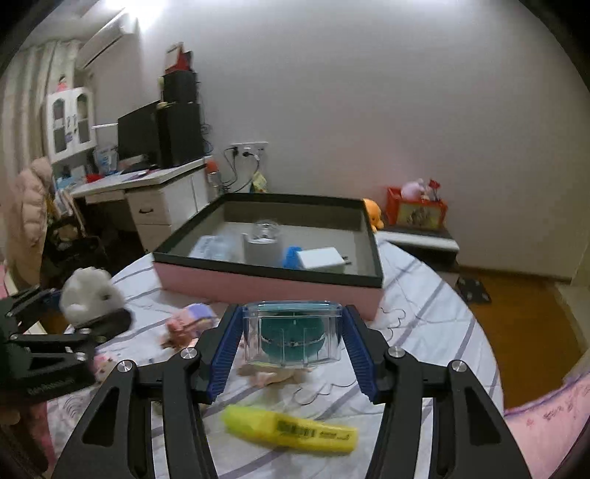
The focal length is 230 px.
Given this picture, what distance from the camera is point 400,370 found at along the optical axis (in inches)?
2.47

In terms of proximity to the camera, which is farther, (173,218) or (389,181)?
(389,181)

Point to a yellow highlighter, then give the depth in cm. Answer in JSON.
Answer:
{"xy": [291, 429], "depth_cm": 12.9}

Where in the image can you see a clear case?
[291,332]

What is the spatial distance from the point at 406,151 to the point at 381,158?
158 millimetres

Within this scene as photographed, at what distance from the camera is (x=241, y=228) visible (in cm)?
42.4

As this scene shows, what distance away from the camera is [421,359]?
180 mm

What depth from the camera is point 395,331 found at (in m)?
0.216

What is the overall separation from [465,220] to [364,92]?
1.046 meters

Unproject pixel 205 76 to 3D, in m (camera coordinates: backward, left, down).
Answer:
(-1.060, 0.547, -1.136)

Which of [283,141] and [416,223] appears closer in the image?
[416,223]

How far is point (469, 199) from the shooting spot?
1121 mm

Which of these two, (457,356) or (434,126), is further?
(434,126)

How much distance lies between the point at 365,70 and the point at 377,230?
2.989ft

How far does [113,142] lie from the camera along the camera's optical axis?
143.7 centimetres

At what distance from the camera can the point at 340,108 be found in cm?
105.9

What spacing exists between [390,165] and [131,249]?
2215mm

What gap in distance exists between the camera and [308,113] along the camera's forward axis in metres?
1.111

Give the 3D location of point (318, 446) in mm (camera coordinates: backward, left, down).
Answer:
(-119, -20, 141)
